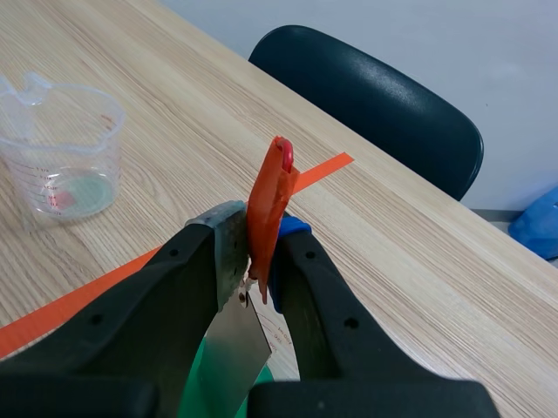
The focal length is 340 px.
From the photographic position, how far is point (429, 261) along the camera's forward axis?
37.1 cm

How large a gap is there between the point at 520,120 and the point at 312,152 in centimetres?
119.2

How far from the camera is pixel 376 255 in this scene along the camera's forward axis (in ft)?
1.17

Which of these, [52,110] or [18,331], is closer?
[18,331]

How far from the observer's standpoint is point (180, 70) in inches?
20.91

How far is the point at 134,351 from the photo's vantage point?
66 millimetres

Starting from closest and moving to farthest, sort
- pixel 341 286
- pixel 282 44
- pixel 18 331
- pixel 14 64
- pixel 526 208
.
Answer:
pixel 341 286
pixel 18 331
pixel 14 64
pixel 282 44
pixel 526 208

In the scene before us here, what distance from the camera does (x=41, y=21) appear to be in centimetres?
53.0

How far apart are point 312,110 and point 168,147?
24.7 centimetres

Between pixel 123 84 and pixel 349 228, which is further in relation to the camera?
pixel 123 84

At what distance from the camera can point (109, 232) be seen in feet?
0.97

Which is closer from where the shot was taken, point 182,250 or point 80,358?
point 80,358

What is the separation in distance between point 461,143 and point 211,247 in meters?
0.48

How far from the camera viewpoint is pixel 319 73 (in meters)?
0.59

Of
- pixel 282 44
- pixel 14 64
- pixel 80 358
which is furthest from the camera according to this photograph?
pixel 282 44

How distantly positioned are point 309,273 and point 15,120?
0.31 m

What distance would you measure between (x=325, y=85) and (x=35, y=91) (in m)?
0.42

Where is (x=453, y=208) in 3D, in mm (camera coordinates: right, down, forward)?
(226, 2, 453)

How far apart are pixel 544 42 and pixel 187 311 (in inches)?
53.74

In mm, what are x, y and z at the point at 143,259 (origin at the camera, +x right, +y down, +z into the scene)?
(-118, 44, 284)

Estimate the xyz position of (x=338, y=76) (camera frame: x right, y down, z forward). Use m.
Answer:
(0.092, -0.221, 0.574)

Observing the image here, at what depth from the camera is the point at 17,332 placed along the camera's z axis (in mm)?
224

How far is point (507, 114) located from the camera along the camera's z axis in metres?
1.23
